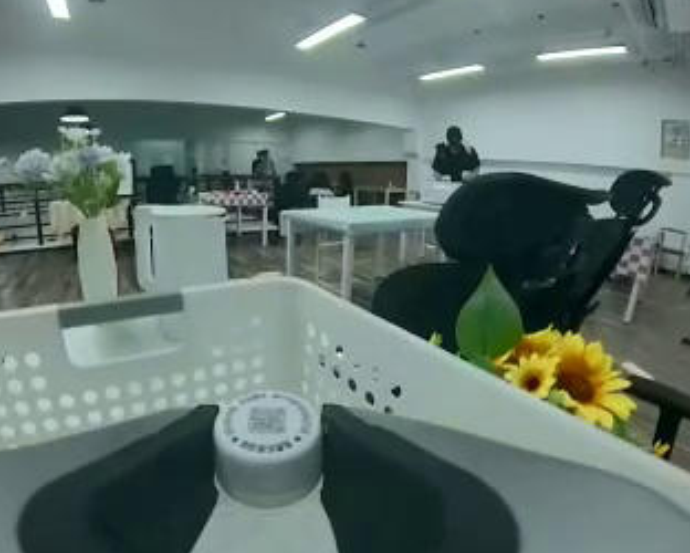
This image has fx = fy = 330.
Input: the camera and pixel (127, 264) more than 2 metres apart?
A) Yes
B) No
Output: A
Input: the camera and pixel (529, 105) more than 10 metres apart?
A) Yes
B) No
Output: B
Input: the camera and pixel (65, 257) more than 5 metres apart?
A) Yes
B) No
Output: B
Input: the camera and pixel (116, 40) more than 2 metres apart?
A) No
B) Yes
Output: B
